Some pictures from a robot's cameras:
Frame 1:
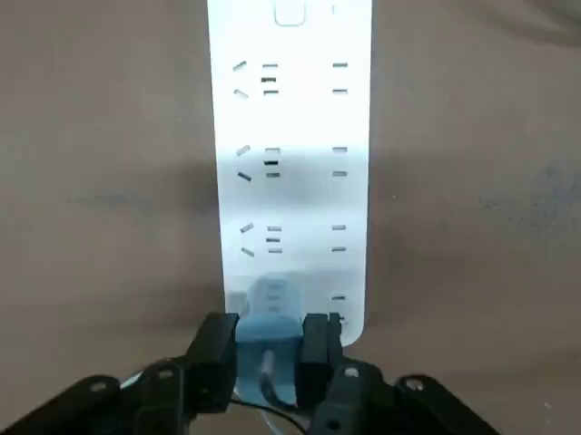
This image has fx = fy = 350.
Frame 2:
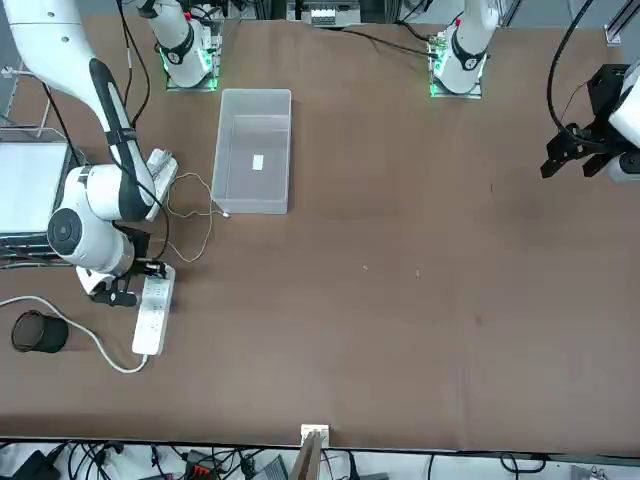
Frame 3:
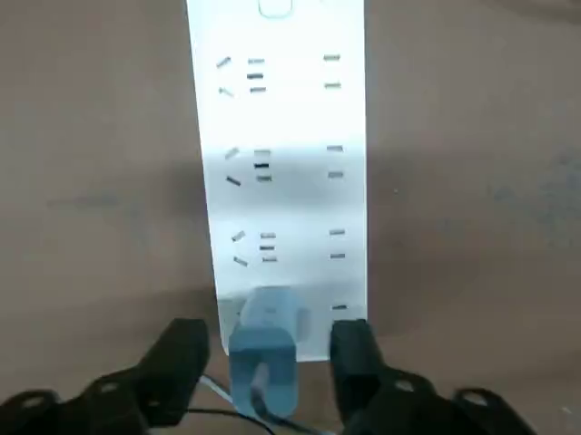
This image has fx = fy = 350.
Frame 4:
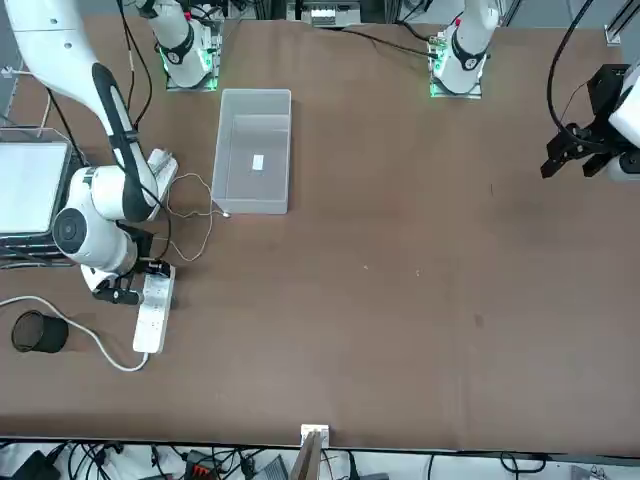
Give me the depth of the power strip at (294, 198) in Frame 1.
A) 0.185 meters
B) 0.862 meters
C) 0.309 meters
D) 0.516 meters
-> A
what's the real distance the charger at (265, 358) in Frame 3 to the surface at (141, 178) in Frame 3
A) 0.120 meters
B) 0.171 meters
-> A
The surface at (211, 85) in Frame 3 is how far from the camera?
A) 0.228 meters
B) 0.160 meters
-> B
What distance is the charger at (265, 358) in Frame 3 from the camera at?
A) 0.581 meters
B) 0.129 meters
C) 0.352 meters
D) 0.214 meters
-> B
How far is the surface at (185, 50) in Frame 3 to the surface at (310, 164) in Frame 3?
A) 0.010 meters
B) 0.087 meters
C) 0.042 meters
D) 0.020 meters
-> B
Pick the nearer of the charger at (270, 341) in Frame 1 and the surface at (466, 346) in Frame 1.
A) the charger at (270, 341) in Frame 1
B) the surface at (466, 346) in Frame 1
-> A
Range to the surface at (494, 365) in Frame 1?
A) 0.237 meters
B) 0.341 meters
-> A
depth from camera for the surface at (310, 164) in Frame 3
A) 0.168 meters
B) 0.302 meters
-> A
